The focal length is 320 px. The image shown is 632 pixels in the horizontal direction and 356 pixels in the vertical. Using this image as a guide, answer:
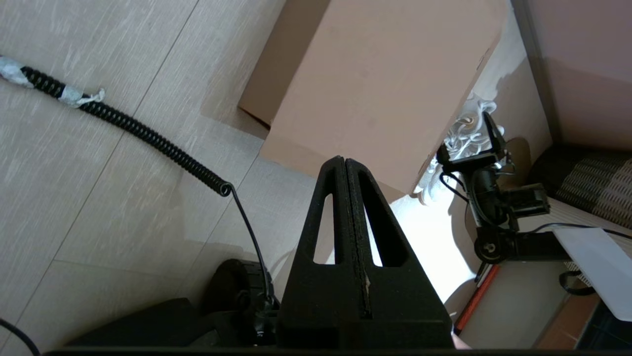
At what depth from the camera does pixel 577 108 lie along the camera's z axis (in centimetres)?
107.8

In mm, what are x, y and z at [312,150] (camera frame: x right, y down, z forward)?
(-6, -49, 497)

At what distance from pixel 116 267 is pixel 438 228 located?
3.093ft

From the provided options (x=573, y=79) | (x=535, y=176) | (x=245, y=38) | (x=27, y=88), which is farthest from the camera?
(x=535, y=176)

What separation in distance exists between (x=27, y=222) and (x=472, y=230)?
128.1 cm

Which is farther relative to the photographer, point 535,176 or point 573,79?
point 535,176

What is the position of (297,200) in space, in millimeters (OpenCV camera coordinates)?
(-40, 38, 690)

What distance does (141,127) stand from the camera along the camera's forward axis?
0.465 meters

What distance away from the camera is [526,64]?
993 millimetres

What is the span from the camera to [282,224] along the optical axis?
69.4 cm

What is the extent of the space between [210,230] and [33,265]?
0.260 m

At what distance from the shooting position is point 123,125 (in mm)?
452

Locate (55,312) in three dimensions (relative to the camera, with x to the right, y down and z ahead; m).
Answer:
(-0.424, 0.212, 0.517)

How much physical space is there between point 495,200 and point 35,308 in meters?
0.814

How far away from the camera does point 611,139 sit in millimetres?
1128

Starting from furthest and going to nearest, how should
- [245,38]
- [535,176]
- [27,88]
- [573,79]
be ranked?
[535,176] → [573,79] → [245,38] → [27,88]

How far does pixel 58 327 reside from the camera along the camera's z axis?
1.731 feet

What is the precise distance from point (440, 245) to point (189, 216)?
0.907 meters

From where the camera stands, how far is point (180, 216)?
56.5cm

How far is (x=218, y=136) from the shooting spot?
0.547 meters

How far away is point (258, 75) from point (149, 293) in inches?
17.34

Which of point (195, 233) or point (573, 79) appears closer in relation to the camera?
point (195, 233)
